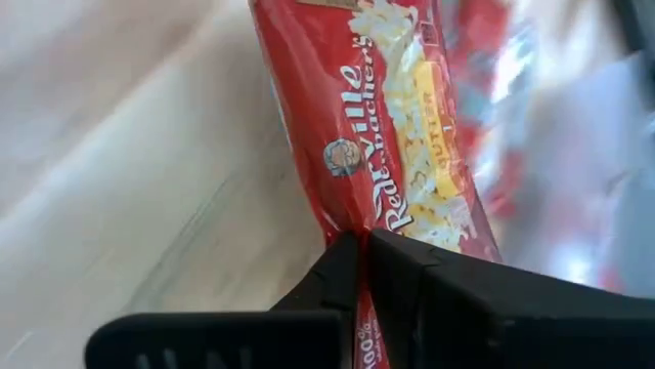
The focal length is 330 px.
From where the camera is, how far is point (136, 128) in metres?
0.128

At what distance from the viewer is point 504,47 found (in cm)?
26.6

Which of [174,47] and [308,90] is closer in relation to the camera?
[308,90]

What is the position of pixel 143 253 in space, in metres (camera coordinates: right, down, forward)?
(-0.074, 0.026, 0.130)

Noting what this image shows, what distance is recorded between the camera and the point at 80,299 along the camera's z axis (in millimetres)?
117

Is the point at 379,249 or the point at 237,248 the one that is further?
the point at 237,248

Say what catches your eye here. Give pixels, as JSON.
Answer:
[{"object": "bag", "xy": [398, 133]}]

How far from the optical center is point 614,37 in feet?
1.530

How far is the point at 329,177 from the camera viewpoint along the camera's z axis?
0.110 m

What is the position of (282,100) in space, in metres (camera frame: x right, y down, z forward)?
(-0.016, -0.029, 0.110)

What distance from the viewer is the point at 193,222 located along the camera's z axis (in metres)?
0.139

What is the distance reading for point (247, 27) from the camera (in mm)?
152

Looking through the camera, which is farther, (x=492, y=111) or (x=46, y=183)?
(x=492, y=111)

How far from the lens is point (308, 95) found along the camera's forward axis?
107mm

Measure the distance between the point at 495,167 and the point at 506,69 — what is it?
0.267 ft

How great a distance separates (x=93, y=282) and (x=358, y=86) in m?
0.120

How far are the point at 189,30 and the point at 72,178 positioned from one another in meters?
0.074

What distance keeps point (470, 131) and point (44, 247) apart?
0.793 ft
